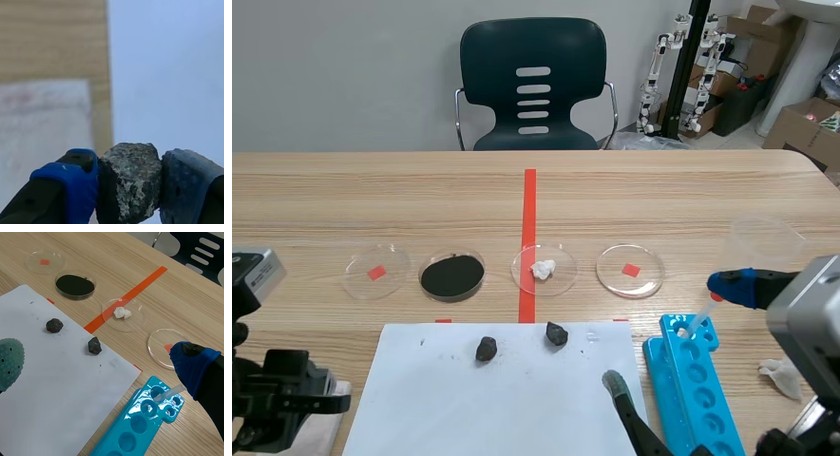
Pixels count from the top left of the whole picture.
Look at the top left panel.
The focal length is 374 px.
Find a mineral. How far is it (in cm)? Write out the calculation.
Location: (129, 183)
Opposite edges: (98, 186), (159, 189)
Apparent size = √((159 − 98)² + (189 − 186)²) = 61 px
Physical size ≈ 2.3 cm
Depth = focal length × physical size / apparent size = 374 × 2.3 / 61 = 14.1 cm
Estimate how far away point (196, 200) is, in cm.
11.8
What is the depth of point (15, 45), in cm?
18.1
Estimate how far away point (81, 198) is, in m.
0.127
